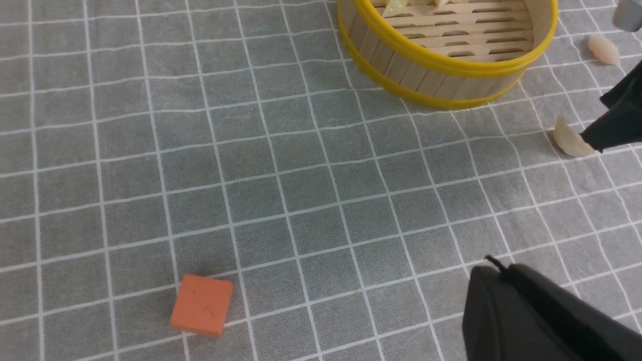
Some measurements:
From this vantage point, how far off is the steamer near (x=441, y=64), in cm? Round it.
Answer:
about 41 cm
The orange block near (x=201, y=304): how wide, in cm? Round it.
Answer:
about 4 cm
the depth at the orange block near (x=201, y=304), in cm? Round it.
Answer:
about 32 cm
